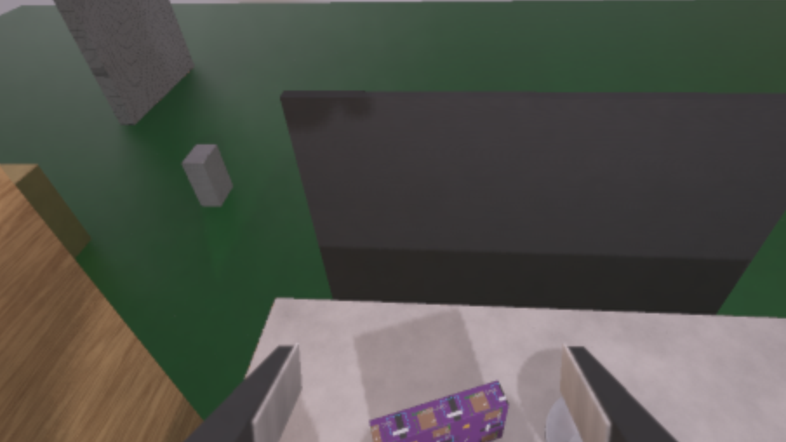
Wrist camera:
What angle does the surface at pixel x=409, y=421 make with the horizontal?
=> 0°
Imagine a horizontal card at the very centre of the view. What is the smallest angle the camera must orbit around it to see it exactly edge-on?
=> 43°
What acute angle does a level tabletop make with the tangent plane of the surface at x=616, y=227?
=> 90°
